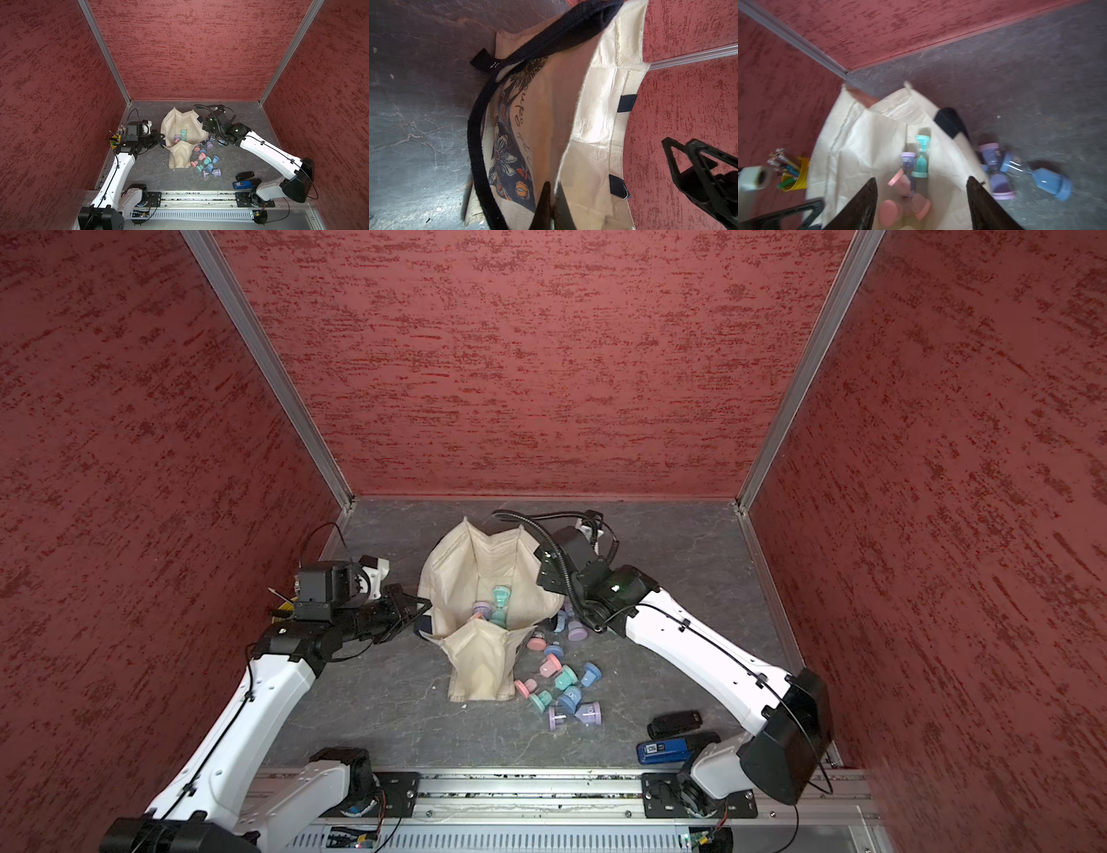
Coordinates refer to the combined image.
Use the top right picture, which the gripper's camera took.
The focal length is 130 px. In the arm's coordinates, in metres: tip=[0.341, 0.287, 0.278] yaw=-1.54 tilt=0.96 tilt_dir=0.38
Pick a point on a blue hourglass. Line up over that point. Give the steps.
Blue hourglass: pixel (1051, 183)
Spot straight below the gripper: (967, 178)
Gap right in the picture ≈ 0.147 m
Gap up in the picture ≈ -0.004 m
Picture right, in the arm's axes = (cos(yaw), sin(yaw)) = (cos(-1.54), sin(-1.54)) = (0.031, -1.000)
Picture up, in the arm's axes = (-sin(yaw), cos(yaw)) = (1.000, 0.031)
Move = gap right · picture right + gap up · picture up = 0.147 · (0.031, -1.000) + (-0.004) · (1.000, 0.031) = (0.001, -0.147) m
New position = tip + move = (0.341, 0.287) + (0.001, -0.147) = (0.342, 0.140) m
Distance to move = √(0.001² + (-0.147)²) = 0.147 m
Lined up before the move (within 0.02 m)? 0.147 ≥ 0.02, so no
